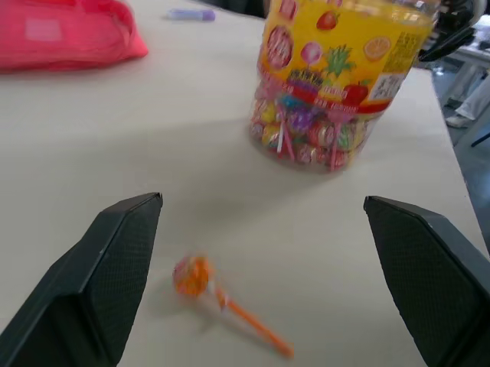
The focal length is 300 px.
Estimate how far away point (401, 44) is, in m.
0.20
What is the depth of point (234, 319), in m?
0.17
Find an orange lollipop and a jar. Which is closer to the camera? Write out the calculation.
Orange lollipop: pixel (191, 277), depth ≈ 17.2 cm
Jar: pixel (337, 92), depth ≈ 21.6 cm
Compare the depths: 17.2 < 21.6
Closer: orange lollipop
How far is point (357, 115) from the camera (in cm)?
23.1
